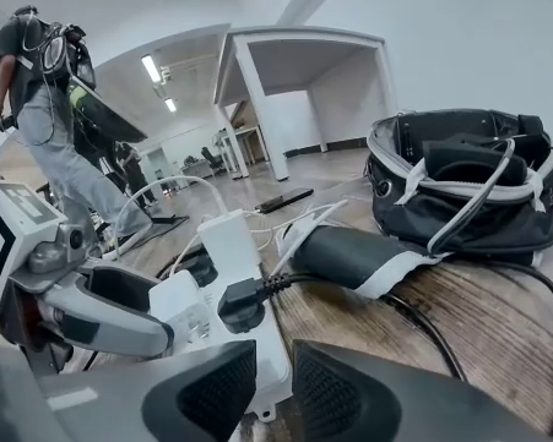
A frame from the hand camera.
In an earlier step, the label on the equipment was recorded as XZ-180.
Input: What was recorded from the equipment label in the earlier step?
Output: The equipment label was recorded as XZ-180.
Input: Report the depth value at the spot at (112, 268).
Output: 14.8 cm.
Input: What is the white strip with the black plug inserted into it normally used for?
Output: Supplying power to electrical devices
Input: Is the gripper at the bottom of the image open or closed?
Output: Slightly open
Input: Estimate the distance between the camera and the dark pouch near (347, 260).
Output: 10.8 cm.
Input: Which is the more distant of the spot at (424, 367) and the spot at (412, 312)?
Output: The spot at (412, 312).
Input: Find the real distance, not the image one, between the dark pouch near (347, 260) and the spot at (412, 312).
Output: 8.6 cm.
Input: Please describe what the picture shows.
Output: The picture shows a wide-angle view of a room with a wood-patterned floor, where a white power strip with plugs and cables lies near a black bag, with a white table and people in the background.
